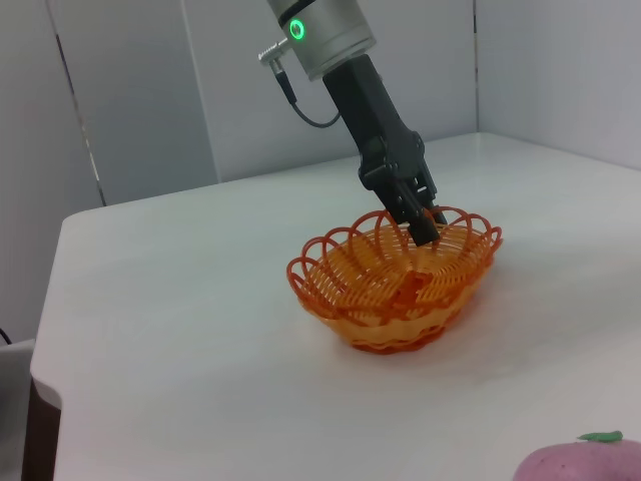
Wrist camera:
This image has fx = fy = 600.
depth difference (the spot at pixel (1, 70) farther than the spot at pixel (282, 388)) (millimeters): 639
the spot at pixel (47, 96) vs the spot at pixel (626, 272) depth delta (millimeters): 588
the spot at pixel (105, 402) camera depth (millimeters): 356
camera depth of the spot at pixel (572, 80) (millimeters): 700
